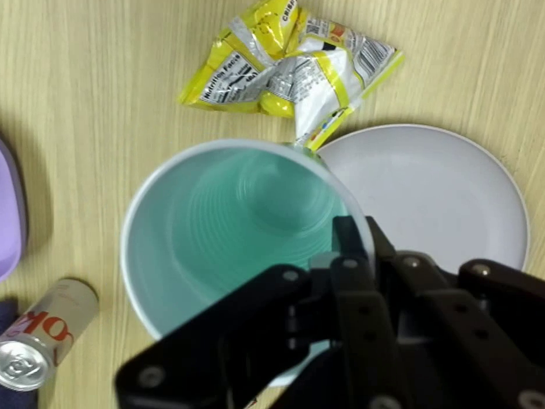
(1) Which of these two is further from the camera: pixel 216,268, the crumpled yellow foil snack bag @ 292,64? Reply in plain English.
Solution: Out of pixel 216,268 and the crumpled yellow foil snack bag @ 292,64, the one further from the camera is the crumpled yellow foil snack bag @ 292,64.
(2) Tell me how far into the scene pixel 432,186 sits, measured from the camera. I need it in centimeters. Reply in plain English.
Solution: Along the camera's viewing axis, pixel 432,186 is 40.6 centimeters out.
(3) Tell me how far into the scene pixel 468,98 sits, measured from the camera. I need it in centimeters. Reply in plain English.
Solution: The camera sees pixel 468,98 at a depth of 37.7 centimeters.
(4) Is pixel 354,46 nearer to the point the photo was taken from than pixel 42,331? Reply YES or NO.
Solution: YES
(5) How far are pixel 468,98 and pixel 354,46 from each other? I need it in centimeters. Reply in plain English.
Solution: A straight line from pixel 468,98 to pixel 354,46 would be 12.7 centimeters long.
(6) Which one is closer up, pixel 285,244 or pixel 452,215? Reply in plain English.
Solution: Between pixel 285,244 and pixel 452,215, the one closer to the camera is pixel 285,244.
